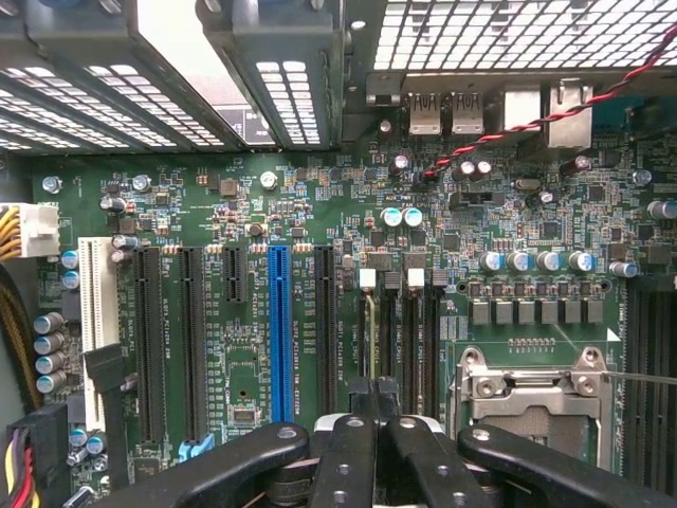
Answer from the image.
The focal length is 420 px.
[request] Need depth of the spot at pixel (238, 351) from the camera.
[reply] 19.6 cm
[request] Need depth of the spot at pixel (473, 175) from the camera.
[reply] 18.5 cm
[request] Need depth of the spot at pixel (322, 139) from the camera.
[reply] 16.9 cm
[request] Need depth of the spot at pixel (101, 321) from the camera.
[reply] 18.1 cm
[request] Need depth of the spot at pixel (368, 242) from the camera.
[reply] 19.3 cm
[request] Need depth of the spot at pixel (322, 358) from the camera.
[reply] 19.2 cm
